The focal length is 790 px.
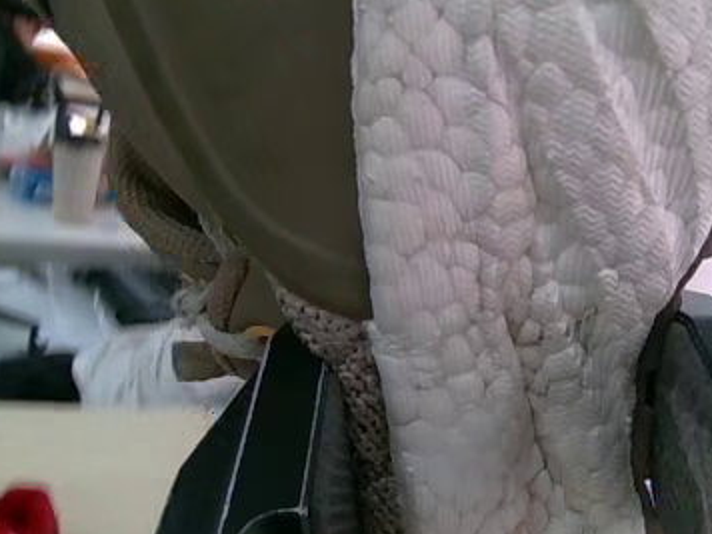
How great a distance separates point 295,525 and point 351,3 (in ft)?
0.147

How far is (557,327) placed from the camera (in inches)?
3.01

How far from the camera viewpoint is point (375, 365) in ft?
0.256

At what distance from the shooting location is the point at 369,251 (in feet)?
0.238

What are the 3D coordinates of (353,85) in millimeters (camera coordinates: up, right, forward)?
(16, 0, 71)

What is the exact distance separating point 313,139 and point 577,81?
25 millimetres

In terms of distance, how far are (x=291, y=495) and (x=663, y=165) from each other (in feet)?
0.149

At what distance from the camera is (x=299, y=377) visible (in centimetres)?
7.6

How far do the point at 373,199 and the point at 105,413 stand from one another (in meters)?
0.807

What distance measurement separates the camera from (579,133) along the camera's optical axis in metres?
0.068

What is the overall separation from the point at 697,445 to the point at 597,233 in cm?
2.4

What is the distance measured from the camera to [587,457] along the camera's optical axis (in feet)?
0.274

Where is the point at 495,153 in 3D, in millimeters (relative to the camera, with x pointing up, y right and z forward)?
(10, 12, 68)

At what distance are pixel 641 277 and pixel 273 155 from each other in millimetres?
37

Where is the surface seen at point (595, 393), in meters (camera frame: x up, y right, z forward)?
(-0.013, 0.025, 0.080)

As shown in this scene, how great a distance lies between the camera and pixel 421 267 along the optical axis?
72 mm

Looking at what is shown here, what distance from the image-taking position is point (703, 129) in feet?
0.235

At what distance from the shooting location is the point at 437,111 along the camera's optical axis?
0.222ft
